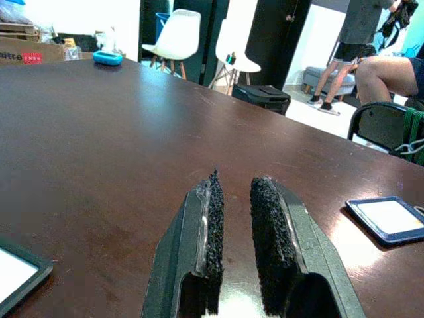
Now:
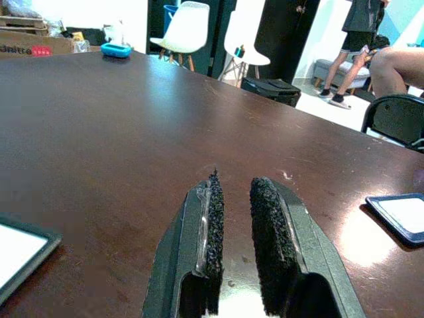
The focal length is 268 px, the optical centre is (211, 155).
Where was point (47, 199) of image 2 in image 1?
[38, 204]
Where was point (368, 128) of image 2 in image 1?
[354, 134]
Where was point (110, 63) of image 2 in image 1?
[101, 71]
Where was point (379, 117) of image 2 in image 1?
[364, 124]
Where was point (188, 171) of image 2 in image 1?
[176, 177]
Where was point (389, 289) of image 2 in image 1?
[364, 286]
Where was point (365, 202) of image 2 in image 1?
[345, 205]
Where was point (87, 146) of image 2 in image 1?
[77, 152]
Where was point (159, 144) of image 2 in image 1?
[148, 150]
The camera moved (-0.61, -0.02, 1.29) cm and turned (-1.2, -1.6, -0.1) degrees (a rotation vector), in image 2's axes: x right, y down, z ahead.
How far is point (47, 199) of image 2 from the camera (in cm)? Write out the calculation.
Match in image 1: (38, 204)
Lens distortion: small
Without the rotation = (38, 204) rotated by (1.2, 1.6, 0.1) degrees = (49, 197)
Parallax in x = 49 − 47 = 2 px, too small to triangulate
Estimated depth ≈ 24.2 cm
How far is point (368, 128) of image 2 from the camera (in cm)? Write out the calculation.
Match in image 1: (354, 134)
Lens distortion: small
Without the rotation = (354, 134) rotated by (1.2, 1.6, 0.1) degrees = (364, 128)
Parallax in x = 364 − 368 = -4 px, too small to triangulate
Estimated depth ≈ 84.9 cm
